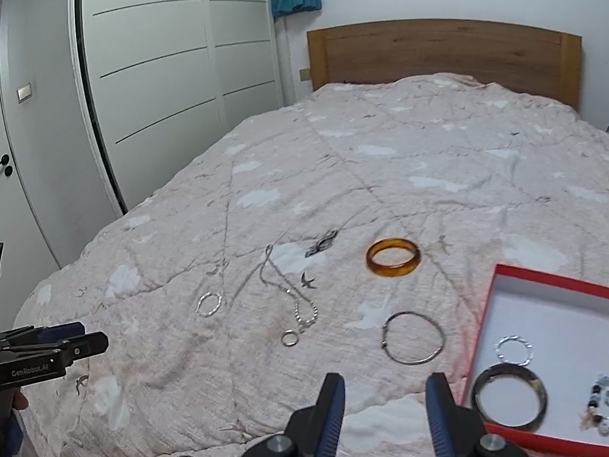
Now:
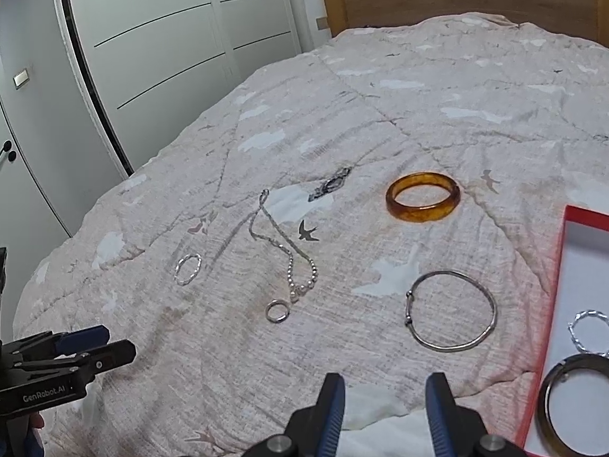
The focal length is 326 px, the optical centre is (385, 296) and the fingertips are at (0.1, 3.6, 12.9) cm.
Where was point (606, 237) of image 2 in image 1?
[528, 285]
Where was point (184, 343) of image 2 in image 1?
[212, 360]
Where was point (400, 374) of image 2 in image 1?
[379, 377]
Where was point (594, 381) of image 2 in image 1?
[513, 381]
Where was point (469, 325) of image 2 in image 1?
[425, 347]
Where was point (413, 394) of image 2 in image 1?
[388, 390]
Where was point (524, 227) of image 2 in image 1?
[466, 280]
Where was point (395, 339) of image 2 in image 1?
[375, 356]
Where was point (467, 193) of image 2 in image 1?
[426, 255]
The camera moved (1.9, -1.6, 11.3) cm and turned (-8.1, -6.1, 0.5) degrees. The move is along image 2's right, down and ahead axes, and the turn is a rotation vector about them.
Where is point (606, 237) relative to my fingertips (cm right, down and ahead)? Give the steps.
Same point in image 1: (528, 285)
Lens distortion: too large to triangulate
Estimated depth ≈ 23.2 cm
Right of the camera ≈ 19.2 cm
Down from the camera ≈ -5.1 cm
From the fingertips = (right, down, depth) − fingertips = (19.2, -5.1, 23.2) − (0.1, 3.6, 12.9) = (19.1, -8.7, 10.3) cm
Would the fingertips close on that exact spot? no
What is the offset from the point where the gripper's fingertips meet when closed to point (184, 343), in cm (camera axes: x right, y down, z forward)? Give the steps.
Same point in image 1: (212, 360)
Lens distortion: too large to triangulate
Estimated depth ≈ 25.6 cm
Right of the camera ≈ -18.5 cm
Down from the camera ≈ 4.3 cm
From the fingertips = (right, down, depth) − fingertips = (-18.5, 4.3, 25.6) − (0.1, 3.6, 12.9) = (-18.6, 0.7, 12.7) cm
Would the fingertips close on that exact spot? no
